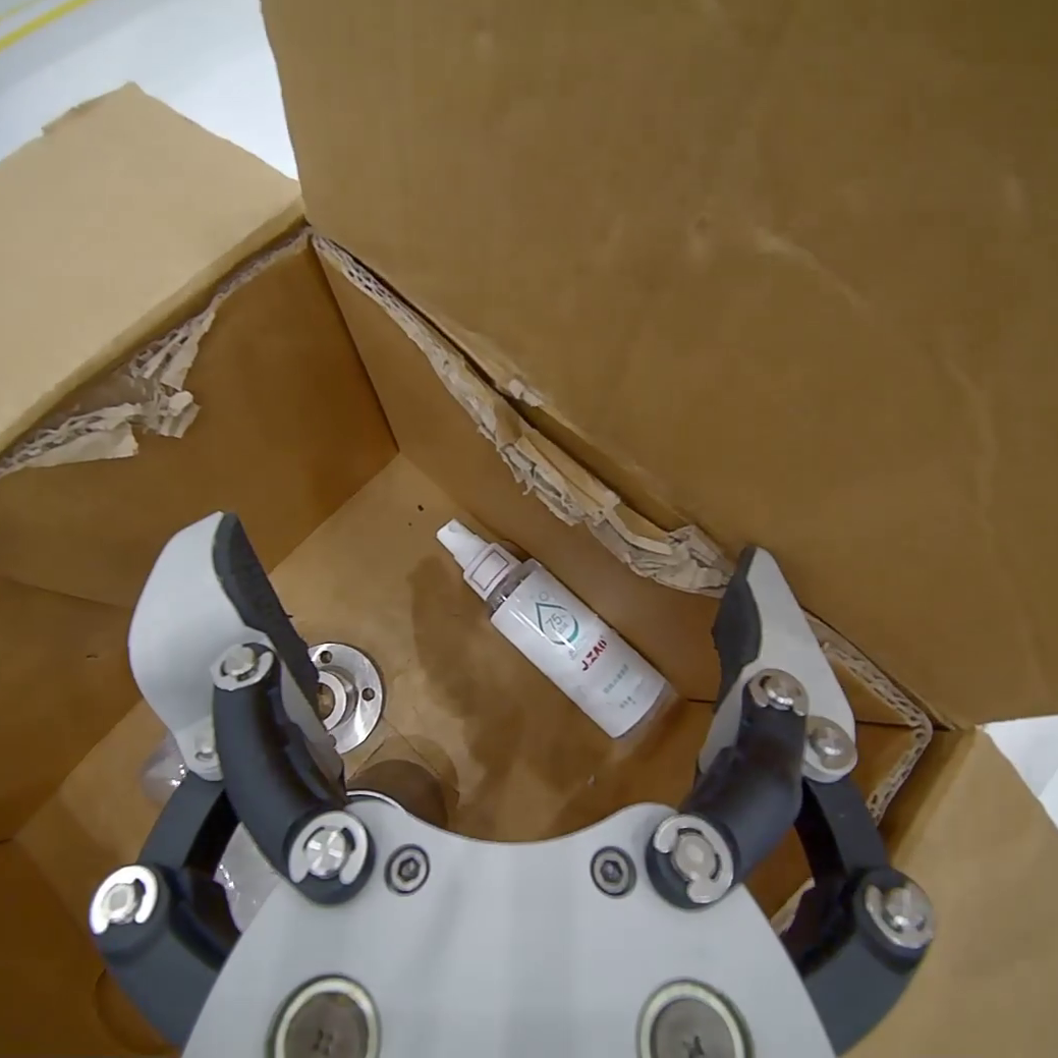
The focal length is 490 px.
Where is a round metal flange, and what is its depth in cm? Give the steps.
Pixel: (351, 701)
Opposite edges: (345, 644), (349, 751)
Apparent span = √((349 − 345)² + (751 − 644)²) = 107 px
Actual span ≈ 5.5 cm
Distance = focal length × actual span ÷ apparent span = 490 × 5.5 ÷ 107 = 25.2 cm
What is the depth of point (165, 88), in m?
1.324
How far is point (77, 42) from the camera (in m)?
1.399
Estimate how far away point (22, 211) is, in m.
0.156
